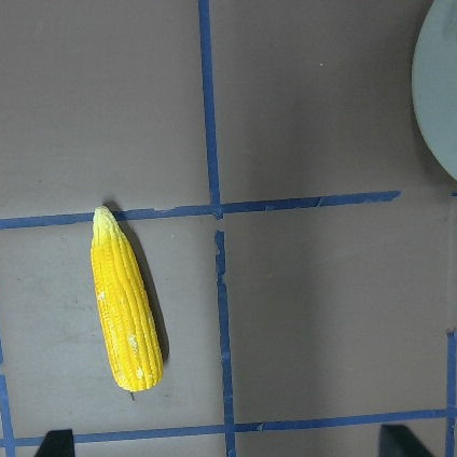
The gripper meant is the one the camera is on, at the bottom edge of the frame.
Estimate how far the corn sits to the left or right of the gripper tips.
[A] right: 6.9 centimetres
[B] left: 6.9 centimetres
[B]
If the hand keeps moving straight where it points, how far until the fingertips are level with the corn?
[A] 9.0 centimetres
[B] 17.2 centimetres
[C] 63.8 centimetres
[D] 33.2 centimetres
[D]
